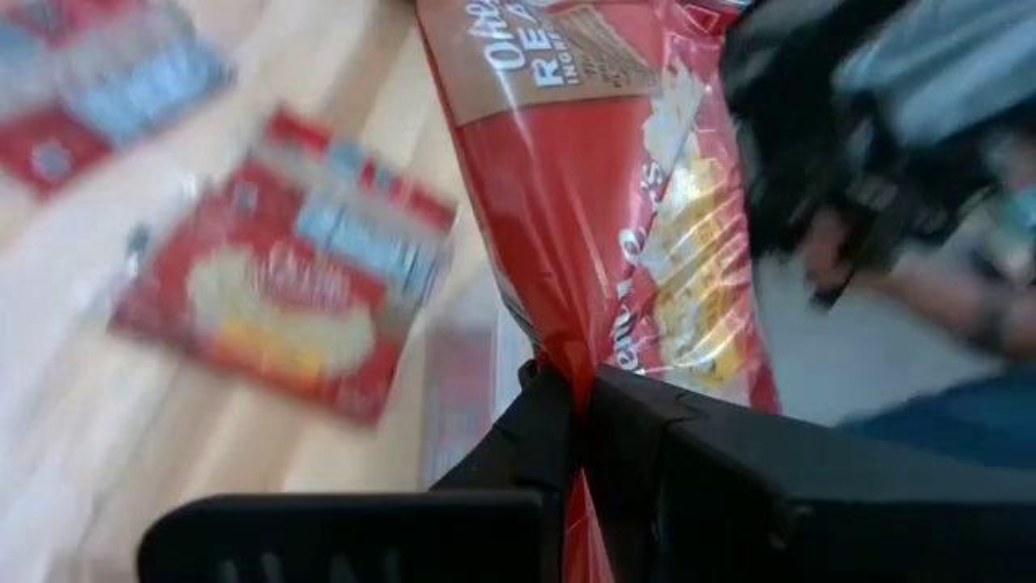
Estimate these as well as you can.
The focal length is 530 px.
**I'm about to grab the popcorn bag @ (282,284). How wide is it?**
16.7 centimetres

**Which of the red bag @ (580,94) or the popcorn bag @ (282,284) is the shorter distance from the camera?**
the red bag

